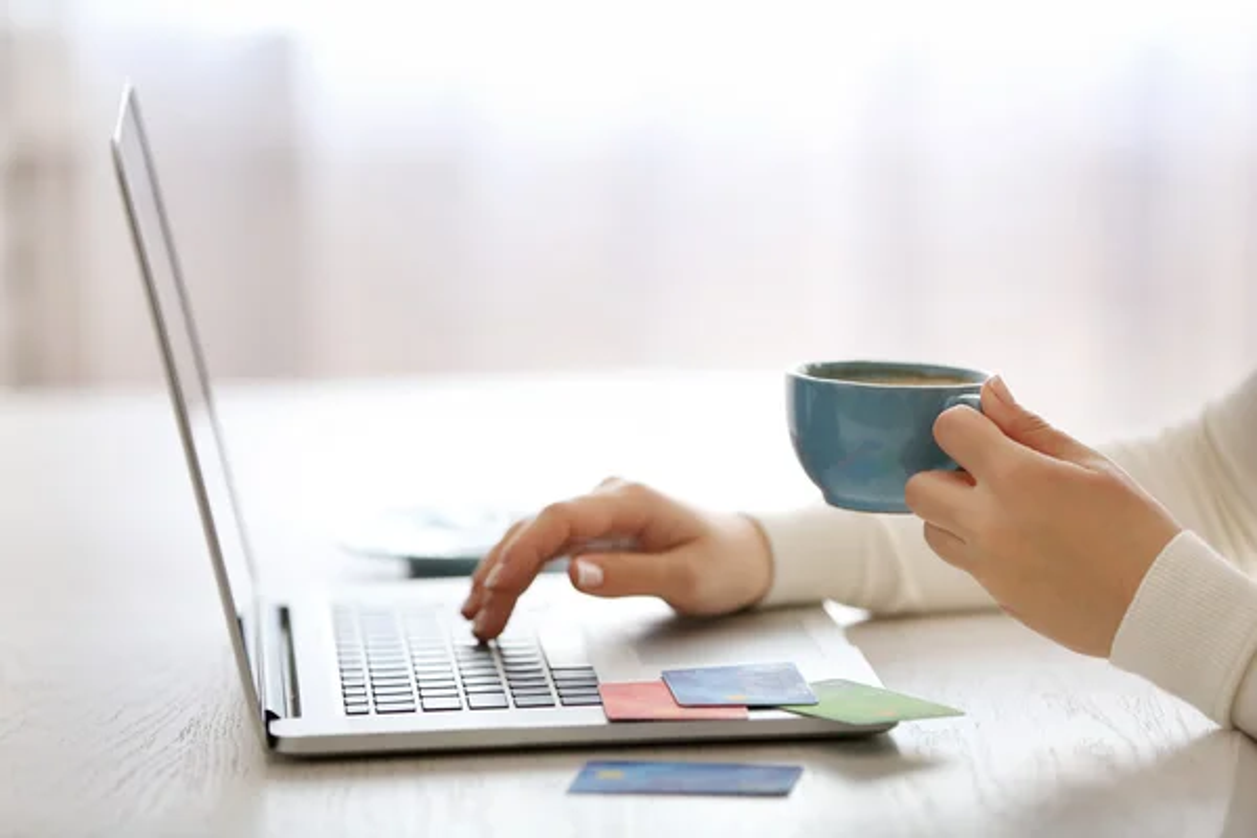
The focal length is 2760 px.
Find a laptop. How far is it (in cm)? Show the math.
Location: (420, 627)
Opposite edges: (168, 388), (866, 734)
Apparent size = sqrt((866 - 168)^2 + (734 - 388)^2) = 779 px
Physical size: about 32.0 cm
Depth = focal length * physical size / apparent size = 2760 * 32.0 / 779 = 113.4 cm
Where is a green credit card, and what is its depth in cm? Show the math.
Location: (868, 704)
Opposite edges: (782, 707), (962, 713)
Apparent size = sqrt((962 - 782)^2 + (713 - 707)^2) = 180 px
Physical size: about 6.9 cm
Depth = focal length * physical size / apparent size = 2760 * 6.9 / 180 = 105.8 cm
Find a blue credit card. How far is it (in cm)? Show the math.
Location: (686, 778)
Opposite edges: (575, 780), (797, 778)
Apparent size = sqrt((797 - 575)^2 + (780 - 778)^2) = 222 px
Physical size: about 8.0 cm
Depth = focal length * physical size / apparent size = 2760 * 8.0 / 222 = 99.5 cm
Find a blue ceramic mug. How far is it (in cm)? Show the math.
Location: (872, 426)
Opposite edges: (795, 451), (987, 376)
Apparent size = sqrt((987 - 795)^2 + (451 - 376)^2) = 206 px
Physical size: about 8.1 cm
Depth = focal length * physical size / apparent size = 2760 * 8.1 / 206 = 108.5 cm
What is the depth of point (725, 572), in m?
1.219
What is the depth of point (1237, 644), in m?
1.035
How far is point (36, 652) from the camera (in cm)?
118.4
